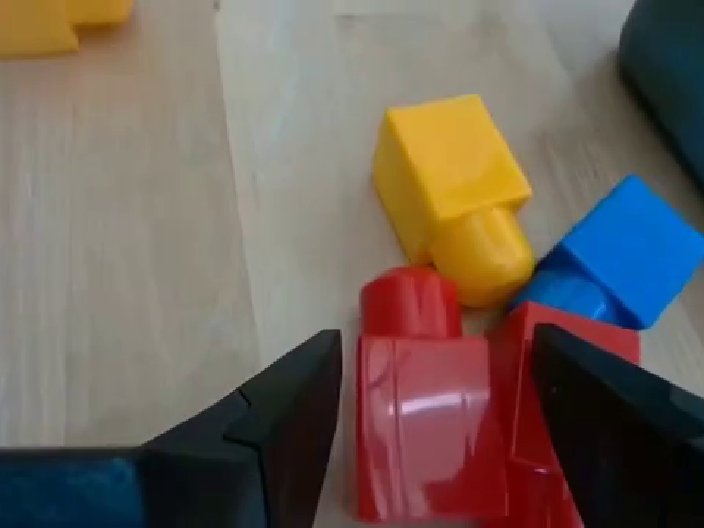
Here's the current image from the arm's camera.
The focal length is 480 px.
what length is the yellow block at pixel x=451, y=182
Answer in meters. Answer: About 0.059 m
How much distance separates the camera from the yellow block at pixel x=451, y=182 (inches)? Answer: About 4.9 in
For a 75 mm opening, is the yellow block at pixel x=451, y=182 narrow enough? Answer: Yes
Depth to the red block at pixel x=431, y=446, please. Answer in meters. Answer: About 0.098 m
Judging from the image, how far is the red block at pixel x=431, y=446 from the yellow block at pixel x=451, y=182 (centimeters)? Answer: About 6.5 cm
